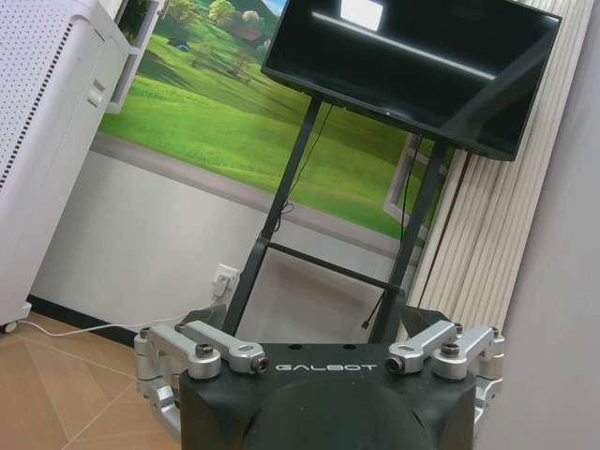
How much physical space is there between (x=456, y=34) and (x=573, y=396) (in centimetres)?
121.2

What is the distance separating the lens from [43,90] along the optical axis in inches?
37.69

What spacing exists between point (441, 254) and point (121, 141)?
1.33 metres

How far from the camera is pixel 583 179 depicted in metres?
1.26

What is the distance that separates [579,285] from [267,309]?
1.06m

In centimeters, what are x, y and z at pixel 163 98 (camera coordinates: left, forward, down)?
(53.9, 148.9, -53.1)

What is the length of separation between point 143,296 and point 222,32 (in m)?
1.13

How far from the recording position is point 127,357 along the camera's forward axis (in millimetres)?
1326

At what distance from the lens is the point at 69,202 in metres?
1.46

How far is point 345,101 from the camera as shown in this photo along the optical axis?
50.30 inches

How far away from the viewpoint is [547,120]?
4.638 ft

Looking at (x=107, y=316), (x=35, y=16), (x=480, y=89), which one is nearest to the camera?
(x=35, y=16)

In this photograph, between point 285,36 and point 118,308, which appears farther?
point 118,308

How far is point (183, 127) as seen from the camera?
4.881 ft

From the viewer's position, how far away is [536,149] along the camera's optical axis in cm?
140.3

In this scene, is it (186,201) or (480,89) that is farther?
(186,201)

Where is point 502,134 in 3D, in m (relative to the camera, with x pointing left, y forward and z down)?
(-0.727, 1.270, -0.329)

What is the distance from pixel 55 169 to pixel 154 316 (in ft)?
2.16

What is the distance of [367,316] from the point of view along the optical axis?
147.5 cm

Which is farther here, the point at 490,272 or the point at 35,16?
the point at 490,272

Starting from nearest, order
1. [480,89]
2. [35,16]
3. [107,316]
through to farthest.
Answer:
[35,16], [480,89], [107,316]

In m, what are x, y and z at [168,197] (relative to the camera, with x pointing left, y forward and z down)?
(0.513, 1.474, -0.125)

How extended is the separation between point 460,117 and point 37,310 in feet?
5.73
